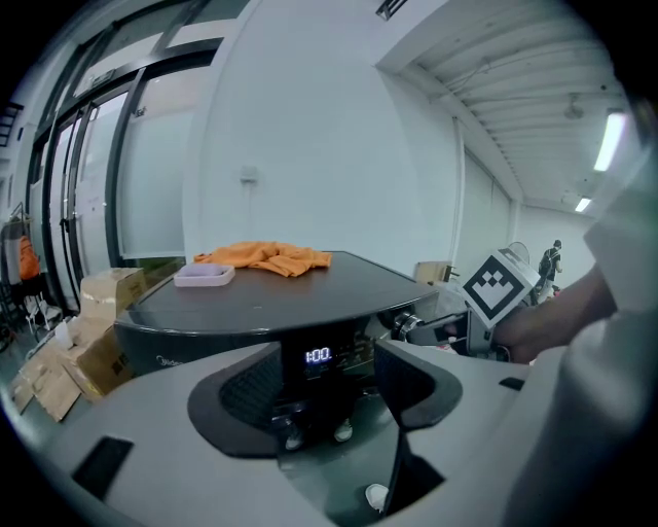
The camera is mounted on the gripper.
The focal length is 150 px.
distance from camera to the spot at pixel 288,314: 20.5 cm.
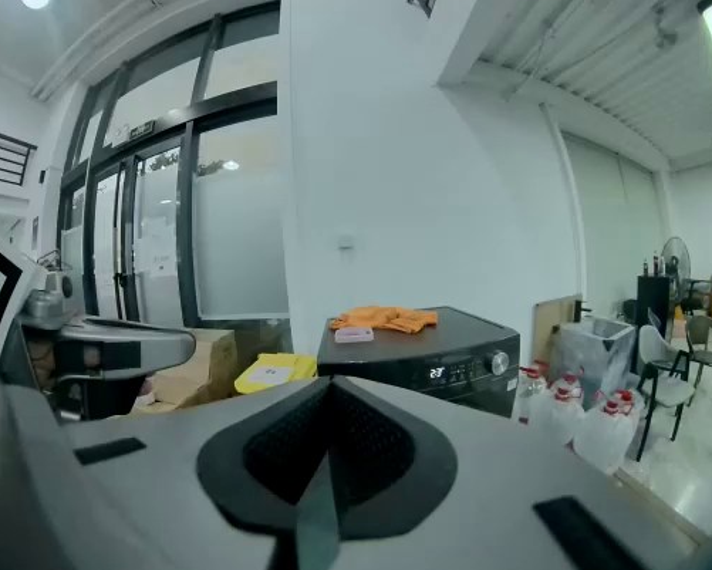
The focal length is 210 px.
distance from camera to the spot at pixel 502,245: 133.8 cm.
